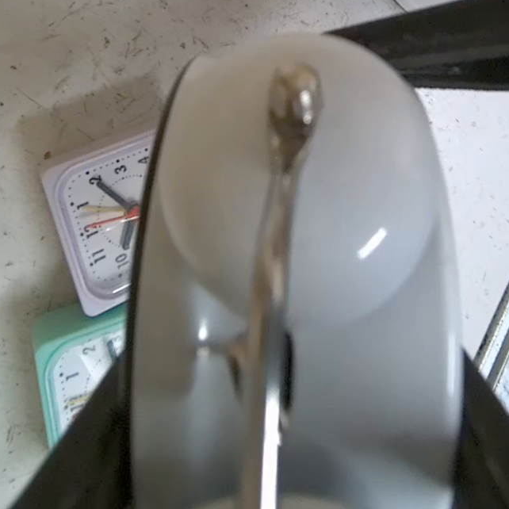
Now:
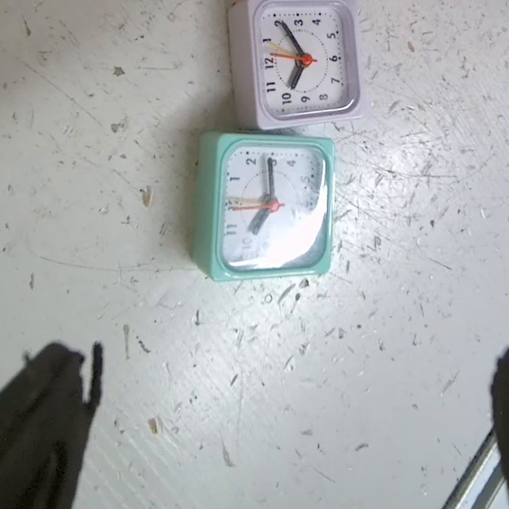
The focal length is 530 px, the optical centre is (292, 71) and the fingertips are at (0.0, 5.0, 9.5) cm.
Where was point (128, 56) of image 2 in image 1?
out of view
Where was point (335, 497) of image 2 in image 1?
out of view
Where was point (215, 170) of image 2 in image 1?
[40, 379]
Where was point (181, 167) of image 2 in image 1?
[18, 361]
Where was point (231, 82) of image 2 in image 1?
[60, 249]
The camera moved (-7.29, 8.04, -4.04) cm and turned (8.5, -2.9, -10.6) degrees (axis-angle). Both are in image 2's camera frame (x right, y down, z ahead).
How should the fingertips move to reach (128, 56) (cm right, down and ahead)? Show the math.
Same point in image 1: out of view, so can't triangulate
Estimated depth: about 24.6 cm
Right of the camera = (x - centre x) * depth / focal length = (128 - 292) * 24.6 / 530 = -7.6 cm
Down from the camera = (y - centre y) * depth / focal length = (56 - 71) * 24.6 / 530 = -0.7 cm
Offset = (right, down, depth) - fingertips = (-7.6, -0.7, 24.6) - (0.0, 5.0, 9.5) = (-7.6, -5.7, 15.1) cm
Between the fingers? no
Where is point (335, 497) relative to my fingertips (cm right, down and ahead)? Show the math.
Same point in image 1: out of view, so can't triangulate
Estimated depth: about 26.1 cm
Right of the camera: about 2.1 cm
Down from the camera: about 19.7 cm
Offset = (right, down, depth) - fingertips = (2.1, 19.7, 26.1) - (0.0, 5.0, 9.5) = (2.1, 14.7, 16.6) cm
Between the fingers? no
